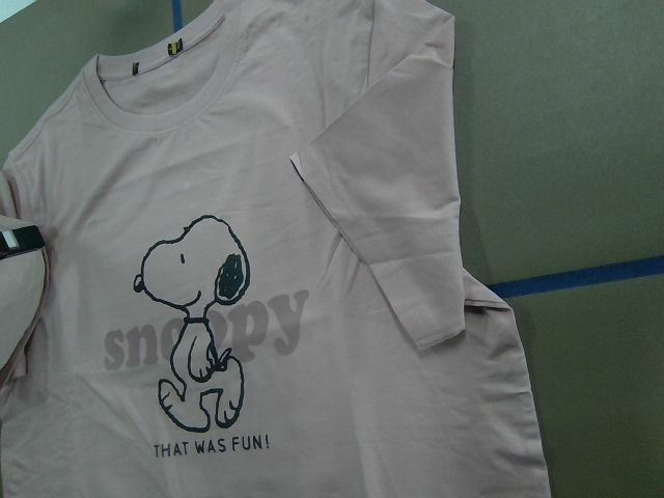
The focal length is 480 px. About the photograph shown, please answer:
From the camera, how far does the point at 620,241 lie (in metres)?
0.278

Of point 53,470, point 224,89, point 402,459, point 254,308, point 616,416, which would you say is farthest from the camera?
point 53,470

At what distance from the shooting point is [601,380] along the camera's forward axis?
274mm

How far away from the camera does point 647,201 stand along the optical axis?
0.275 meters

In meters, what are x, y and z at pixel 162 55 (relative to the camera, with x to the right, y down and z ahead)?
(-0.158, -0.178, 0.444)

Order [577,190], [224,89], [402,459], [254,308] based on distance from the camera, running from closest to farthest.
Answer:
[577,190], [402,459], [254,308], [224,89]

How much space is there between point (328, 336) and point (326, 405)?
48 millimetres

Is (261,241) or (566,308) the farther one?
(261,241)

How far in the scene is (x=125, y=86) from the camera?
46.0 cm

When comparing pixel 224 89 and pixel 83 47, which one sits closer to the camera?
pixel 224 89

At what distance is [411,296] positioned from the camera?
0.315 metres

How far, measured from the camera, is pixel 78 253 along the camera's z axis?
18.10 inches

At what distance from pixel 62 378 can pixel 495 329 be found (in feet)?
1.290

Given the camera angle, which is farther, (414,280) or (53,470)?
(53,470)

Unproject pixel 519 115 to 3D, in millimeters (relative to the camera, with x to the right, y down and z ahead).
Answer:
(120, -85, 310)

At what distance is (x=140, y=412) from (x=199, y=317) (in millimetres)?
100

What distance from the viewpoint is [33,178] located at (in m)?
0.500

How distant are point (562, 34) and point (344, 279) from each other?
21.4cm

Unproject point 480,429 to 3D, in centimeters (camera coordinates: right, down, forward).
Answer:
(9.1, 11.2, 29.6)

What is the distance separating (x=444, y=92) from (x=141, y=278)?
29.5 cm

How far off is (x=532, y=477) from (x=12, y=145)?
58.0 cm

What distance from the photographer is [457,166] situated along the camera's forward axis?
0.323 m

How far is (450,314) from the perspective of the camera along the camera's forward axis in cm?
30.2
